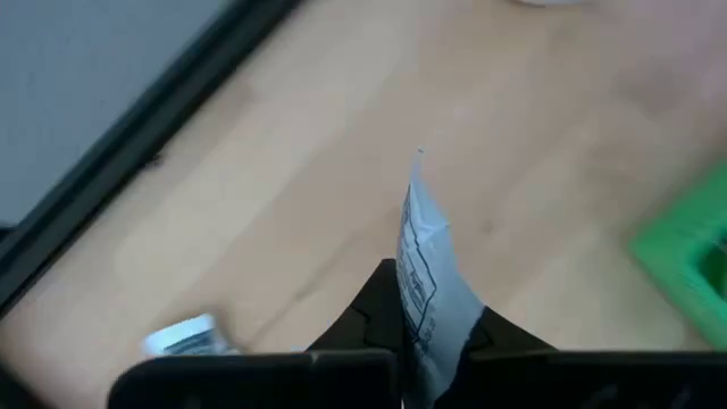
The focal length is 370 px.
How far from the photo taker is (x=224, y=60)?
20.0 cm

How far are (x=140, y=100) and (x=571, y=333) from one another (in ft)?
0.930

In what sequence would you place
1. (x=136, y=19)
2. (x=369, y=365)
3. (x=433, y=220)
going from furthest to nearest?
(x=136, y=19)
(x=433, y=220)
(x=369, y=365)

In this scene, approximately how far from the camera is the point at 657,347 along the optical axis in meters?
0.215

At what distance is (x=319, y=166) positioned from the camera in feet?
0.694

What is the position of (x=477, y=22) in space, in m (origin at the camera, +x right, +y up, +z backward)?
(0.063, 0.106, -0.208)

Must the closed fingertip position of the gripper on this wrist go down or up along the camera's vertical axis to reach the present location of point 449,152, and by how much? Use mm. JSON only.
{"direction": "up", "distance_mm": 51}

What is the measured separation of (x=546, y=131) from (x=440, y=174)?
66 millimetres

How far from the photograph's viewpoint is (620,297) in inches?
8.42

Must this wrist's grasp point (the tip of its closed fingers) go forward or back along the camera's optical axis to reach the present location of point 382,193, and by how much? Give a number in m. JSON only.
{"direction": "forward", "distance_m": 0.103}

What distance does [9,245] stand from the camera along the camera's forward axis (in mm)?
202

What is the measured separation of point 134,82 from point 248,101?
2.59 inches

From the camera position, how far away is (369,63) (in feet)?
0.687

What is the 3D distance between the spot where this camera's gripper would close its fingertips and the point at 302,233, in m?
0.114

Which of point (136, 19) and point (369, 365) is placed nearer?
point (369, 365)

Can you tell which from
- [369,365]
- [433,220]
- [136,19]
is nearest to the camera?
[369,365]

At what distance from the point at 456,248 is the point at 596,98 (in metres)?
0.118

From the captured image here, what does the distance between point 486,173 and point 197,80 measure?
17.0cm

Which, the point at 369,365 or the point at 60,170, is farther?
the point at 60,170

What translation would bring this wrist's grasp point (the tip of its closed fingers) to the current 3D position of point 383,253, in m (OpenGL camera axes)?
(0.000, -0.007, -0.103)

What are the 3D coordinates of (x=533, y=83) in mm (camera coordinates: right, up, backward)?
(95, 72, -209)

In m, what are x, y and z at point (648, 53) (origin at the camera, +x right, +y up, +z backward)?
(0.161, 0.089, -0.208)

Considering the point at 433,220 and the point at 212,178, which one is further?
the point at 212,178

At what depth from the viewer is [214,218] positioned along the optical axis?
213mm

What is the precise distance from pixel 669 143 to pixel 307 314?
0.233 m

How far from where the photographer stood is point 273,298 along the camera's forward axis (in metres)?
0.214

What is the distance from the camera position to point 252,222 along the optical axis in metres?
0.213
